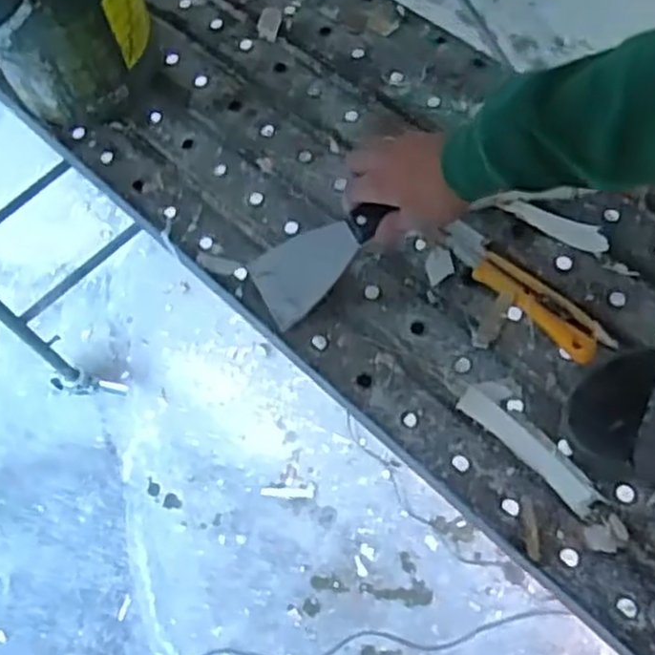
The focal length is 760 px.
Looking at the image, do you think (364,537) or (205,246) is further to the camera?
(364,537)

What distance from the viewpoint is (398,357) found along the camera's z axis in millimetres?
661

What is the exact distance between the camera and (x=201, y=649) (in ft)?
7.37

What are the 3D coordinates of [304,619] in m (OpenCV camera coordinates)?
(-0.075, 0.876, 2.283)

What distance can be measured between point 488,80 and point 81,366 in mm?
2126

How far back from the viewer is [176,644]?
7.390ft

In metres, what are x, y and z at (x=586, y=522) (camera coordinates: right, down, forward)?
(0.195, 0.148, 0.596)

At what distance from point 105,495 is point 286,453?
612 millimetres

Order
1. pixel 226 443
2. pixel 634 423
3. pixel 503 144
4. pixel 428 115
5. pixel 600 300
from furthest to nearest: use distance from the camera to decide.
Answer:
pixel 226 443, pixel 428 115, pixel 600 300, pixel 634 423, pixel 503 144

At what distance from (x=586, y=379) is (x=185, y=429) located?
2.09 m

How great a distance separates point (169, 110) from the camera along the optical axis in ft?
2.62

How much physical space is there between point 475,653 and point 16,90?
202.3cm

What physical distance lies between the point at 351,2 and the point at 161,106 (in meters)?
0.24

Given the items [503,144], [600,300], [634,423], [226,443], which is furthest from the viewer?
[226,443]

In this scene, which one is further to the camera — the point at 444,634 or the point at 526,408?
the point at 444,634

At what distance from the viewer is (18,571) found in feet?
7.61

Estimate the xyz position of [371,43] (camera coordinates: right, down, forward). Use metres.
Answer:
(0.046, -0.304, 0.811)

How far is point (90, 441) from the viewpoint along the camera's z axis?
250.7 centimetres

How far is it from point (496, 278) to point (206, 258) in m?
0.27

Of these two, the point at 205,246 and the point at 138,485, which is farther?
the point at 138,485

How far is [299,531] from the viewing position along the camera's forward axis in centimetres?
236.9

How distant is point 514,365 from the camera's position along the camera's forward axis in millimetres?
657

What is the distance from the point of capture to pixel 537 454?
0.62 meters
